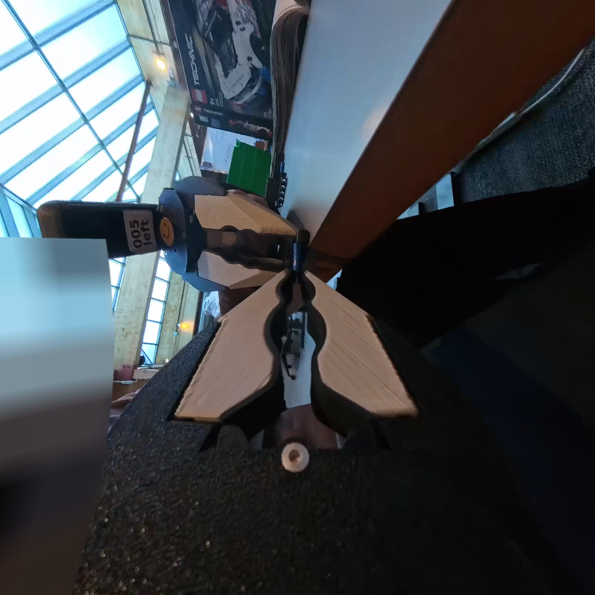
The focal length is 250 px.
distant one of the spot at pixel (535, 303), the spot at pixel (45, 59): spot at pixel (45, 59)
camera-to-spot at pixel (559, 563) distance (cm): 9
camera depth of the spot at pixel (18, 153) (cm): 412
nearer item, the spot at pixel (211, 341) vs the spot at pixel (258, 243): spot at pixel (211, 341)
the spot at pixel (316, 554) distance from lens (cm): 4
